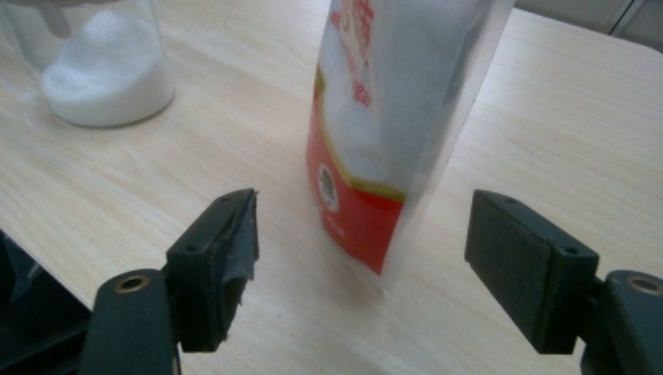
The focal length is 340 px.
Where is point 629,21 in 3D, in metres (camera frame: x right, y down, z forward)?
(1.017, -0.567, 1.154)

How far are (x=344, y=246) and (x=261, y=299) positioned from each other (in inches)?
1.77

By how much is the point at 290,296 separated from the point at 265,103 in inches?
6.19

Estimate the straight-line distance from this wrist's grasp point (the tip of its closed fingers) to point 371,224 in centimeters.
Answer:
2.6

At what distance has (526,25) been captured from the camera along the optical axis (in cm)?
42.6

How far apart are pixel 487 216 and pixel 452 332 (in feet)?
0.280

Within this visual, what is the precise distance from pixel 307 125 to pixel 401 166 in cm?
14.7

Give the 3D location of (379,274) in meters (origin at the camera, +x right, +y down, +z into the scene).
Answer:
(0.023, 0.041, 0.159)

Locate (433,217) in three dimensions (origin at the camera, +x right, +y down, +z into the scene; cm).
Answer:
(6.0, 1.8, 19.7)

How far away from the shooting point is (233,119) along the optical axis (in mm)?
243

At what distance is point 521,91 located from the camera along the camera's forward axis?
311 millimetres

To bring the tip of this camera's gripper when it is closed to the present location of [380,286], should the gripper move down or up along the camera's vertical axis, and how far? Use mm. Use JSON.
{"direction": "down", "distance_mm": 41}

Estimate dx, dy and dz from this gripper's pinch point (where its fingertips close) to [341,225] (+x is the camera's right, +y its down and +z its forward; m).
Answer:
(-0.004, 0.011, 0.041)

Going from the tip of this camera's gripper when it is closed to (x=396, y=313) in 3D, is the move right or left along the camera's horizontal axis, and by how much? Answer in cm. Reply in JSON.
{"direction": "right", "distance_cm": 2.1}

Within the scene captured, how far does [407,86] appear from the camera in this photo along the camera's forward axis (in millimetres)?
93

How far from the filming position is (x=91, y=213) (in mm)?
177

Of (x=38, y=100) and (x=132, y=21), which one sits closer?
(x=132, y=21)

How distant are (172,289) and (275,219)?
0.118 metres

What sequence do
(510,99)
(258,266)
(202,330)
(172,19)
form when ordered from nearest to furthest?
1. (202,330)
2. (258,266)
3. (510,99)
4. (172,19)

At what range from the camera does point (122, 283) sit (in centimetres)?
6.4

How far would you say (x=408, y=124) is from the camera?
9.8 cm

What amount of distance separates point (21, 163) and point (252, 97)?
148mm

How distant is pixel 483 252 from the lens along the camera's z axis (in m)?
0.091

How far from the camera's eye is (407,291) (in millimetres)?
163

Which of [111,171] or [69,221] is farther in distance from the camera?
[111,171]

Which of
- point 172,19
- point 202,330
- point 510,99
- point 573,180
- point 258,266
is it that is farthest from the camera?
point 172,19

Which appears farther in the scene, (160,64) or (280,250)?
(160,64)
